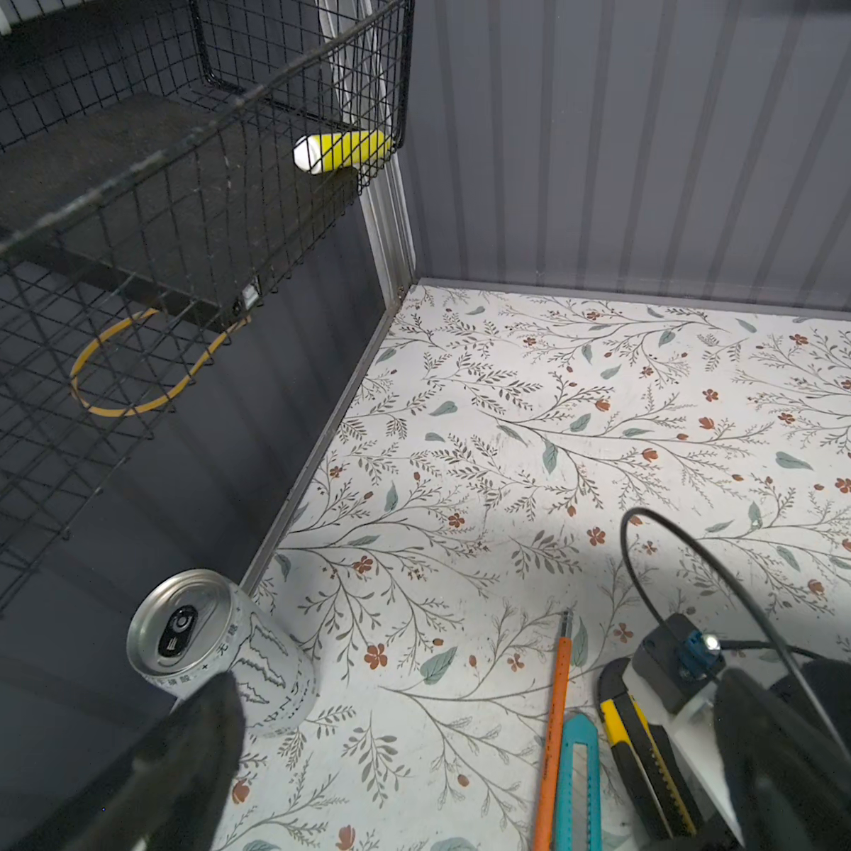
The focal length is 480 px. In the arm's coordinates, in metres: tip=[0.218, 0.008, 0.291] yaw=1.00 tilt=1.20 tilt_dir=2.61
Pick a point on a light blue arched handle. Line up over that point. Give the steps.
Light blue arched handle: at (581, 734)
Where the gripper would land: (509, 831)
Offset right in the image ≈ 0.052 m
Offset up in the image ≈ 0.048 m
Image right, in the arm's axes = (cos(yaw), sin(yaw)) = (cos(1.00), sin(1.00)) = (0.540, 0.841)
Image up, in the arm's axes = (-sin(yaw), cos(yaw)) = (-0.841, 0.540)
Move = offset right × image right + offset up × image up = 0.052 × (0.540, 0.841) + 0.048 × (-0.841, 0.540) = (-0.012, 0.070) m
New position = tip + move = (0.218, 0.008) + (-0.012, 0.070) = (0.206, 0.078) m
Distance to move = √((-0.012)² + 0.070²) = 0.071 m
Already lined up (within 0.02 m)? 0.071 ≥ 0.02, so no
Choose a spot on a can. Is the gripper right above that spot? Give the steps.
Can: at (203, 630)
Where the gripper would land: (509, 831)
Offset right in the image ≈ -0.154 m
Offset up in the image ≈ 0.070 m
Image right, in the arm's axes = (cos(yaw), sin(yaw)) = (cos(1.00), sin(1.00)) = (0.540, 0.841)
Image up, in the arm's axes = (-sin(yaw), cos(yaw)) = (-0.841, 0.540)
Move = offset right × image right + offset up × image up = -0.154 × (0.540, 0.841) + 0.070 × (-0.841, 0.540) = (-0.142, -0.092) m
New position = tip + move = (0.218, 0.008) + (-0.142, -0.092) = (0.076, -0.084) m
Distance to move = √((-0.142)² + (-0.092)²) = 0.169 m
Lined up (within 0.02 m)? 0.169 ≥ 0.02, so no
